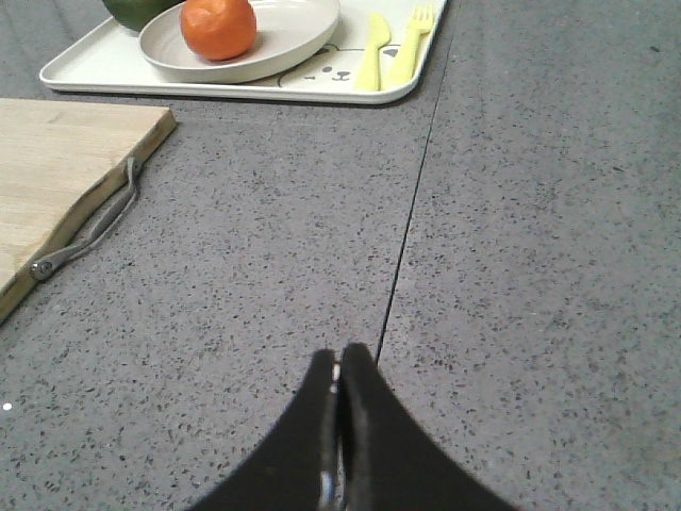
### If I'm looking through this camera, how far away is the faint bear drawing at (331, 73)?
47.0 cm

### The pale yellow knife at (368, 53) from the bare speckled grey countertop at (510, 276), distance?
28.3 cm

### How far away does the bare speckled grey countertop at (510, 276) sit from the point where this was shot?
28.5 cm

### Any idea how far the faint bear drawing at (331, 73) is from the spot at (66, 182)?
23.6 cm

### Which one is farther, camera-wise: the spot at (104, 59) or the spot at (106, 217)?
The spot at (104, 59)

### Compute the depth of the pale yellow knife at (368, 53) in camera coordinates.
48.3 cm

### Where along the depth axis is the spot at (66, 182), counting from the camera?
37.0 cm

